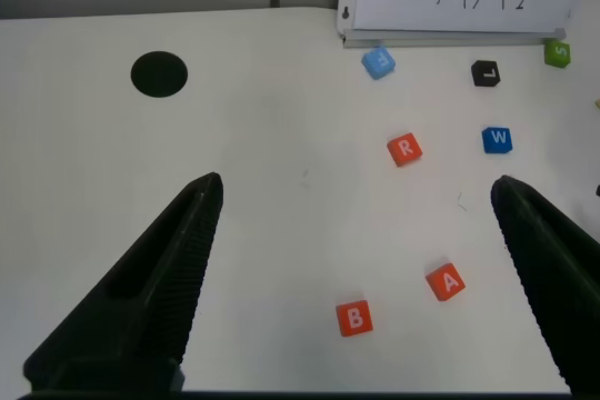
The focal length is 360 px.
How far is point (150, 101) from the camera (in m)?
0.383
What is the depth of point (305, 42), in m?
0.439
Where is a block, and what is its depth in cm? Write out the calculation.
Location: (353, 312)
Edges: (351, 303), (357, 334)
Size in pixels = sqrt((357 - 351)^2 + (334 - 303)^2) = 32 px
Real size: about 2.9 cm
Depth = focal length * real size / size in pixels = 360 * 2.9 / 32 = 32.6 cm
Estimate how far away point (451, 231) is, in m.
0.410
